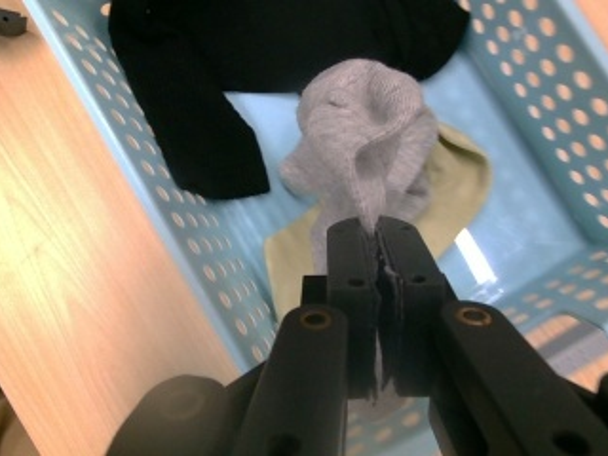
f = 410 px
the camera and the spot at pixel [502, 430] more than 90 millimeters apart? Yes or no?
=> no
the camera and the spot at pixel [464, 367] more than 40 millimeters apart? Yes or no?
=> yes
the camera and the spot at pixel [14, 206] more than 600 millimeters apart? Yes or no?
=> no
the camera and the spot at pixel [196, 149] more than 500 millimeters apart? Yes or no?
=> no
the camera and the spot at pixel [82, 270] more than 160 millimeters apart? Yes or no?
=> yes
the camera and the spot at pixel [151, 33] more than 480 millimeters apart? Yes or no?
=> no
